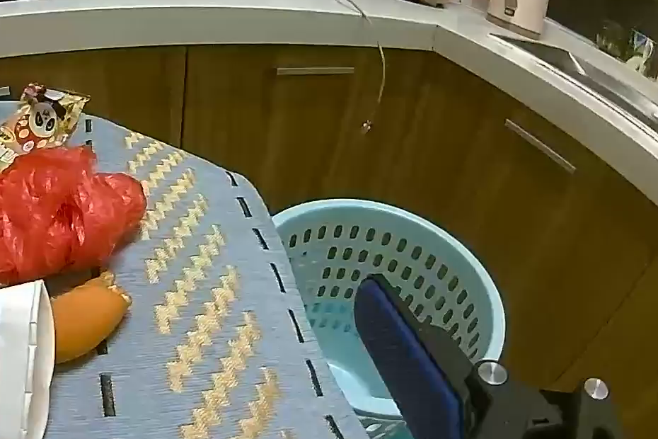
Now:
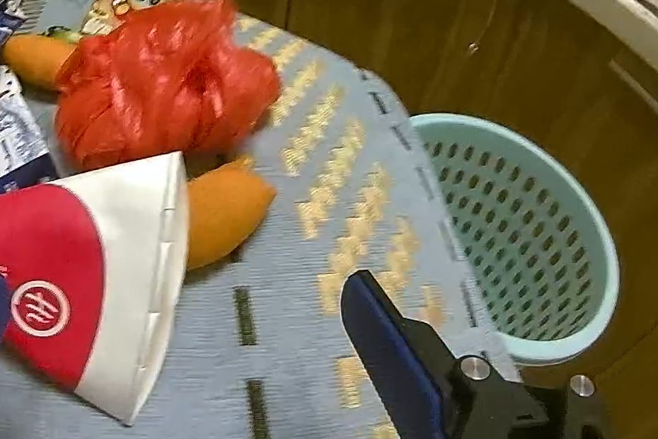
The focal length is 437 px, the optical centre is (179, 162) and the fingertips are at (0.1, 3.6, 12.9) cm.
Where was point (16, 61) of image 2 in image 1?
out of view
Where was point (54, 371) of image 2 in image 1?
out of view
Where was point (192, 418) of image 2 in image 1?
out of view
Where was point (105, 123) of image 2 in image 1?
out of view
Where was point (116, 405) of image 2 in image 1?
out of view
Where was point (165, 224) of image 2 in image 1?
[32, 332]
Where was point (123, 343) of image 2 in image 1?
[10, 415]
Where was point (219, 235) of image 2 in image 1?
[84, 336]
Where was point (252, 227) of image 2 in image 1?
[112, 328]
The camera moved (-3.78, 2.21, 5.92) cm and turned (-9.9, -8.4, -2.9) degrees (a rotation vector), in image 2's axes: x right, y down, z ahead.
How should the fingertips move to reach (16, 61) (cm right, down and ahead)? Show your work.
Same point in image 1: out of view, so can't triangulate
Depth by eye ~ 27.3 cm
Right of the camera ~ -10.9 cm
Down from the camera ~ -6.8 cm
From the fingertips = (right, down, depth) - fingertips = (-10.9, -6.8, 27.3) - (0.1, 3.6, 12.9) = (-11.0, -10.4, 14.4) cm
Would closing now pinch that exact spot? no
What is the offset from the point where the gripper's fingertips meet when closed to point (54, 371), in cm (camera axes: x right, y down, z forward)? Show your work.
Same point in image 1: out of view, so can't triangulate
Depth by eye ~ 13.6 cm
Right of the camera ~ -4.4 cm
Down from the camera ~ 7.3 cm
From the fingertips = (right, down, depth) - fingertips = (-4.4, 7.3, 13.6) - (0.1, 3.6, 12.9) = (-4.5, 3.7, 0.7) cm
Would closing now pinch that exact spot? no
